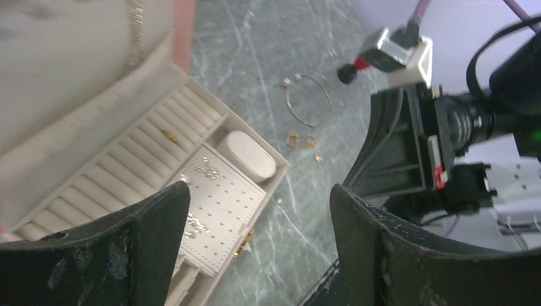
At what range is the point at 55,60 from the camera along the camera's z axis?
18.2 cm

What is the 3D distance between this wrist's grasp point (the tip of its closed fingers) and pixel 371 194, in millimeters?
165

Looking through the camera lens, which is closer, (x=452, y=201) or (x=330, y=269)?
(x=330, y=269)

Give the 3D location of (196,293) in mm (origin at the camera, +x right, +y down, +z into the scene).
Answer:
(-73, 138, 271)

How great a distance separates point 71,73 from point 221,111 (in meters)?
0.165

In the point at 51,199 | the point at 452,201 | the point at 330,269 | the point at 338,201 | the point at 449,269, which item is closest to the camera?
the point at 449,269

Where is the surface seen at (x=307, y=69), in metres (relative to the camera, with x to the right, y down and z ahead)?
(0.076, -0.172, 0.557)

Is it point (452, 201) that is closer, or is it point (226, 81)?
point (226, 81)

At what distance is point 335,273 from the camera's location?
1.438ft

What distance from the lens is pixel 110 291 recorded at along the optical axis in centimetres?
7.6

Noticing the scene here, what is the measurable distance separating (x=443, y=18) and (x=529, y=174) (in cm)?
42.3

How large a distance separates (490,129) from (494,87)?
0.136 feet

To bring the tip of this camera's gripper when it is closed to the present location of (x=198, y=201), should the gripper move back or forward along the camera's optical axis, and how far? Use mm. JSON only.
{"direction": "forward", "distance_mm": 142}

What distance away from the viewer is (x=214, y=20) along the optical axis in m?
0.481

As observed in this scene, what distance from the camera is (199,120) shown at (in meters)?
0.332

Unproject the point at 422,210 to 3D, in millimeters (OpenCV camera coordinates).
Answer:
(308, 113, 550)

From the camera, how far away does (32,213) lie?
223 mm

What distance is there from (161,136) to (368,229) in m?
0.266

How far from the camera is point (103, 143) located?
26.5cm

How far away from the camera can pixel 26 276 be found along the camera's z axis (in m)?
0.052

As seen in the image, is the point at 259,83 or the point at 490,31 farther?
the point at 490,31

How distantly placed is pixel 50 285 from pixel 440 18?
0.828 m

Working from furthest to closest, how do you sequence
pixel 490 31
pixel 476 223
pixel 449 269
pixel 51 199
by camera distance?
pixel 476 223 > pixel 490 31 > pixel 51 199 > pixel 449 269

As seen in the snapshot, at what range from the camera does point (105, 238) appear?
74 mm

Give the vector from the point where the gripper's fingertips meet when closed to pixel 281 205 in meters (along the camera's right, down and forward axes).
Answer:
(0.024, 0.062, 0.279)

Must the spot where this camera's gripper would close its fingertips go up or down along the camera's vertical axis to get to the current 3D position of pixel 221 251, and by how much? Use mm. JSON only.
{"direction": "down", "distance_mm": 82}

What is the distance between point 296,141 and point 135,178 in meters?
0.280
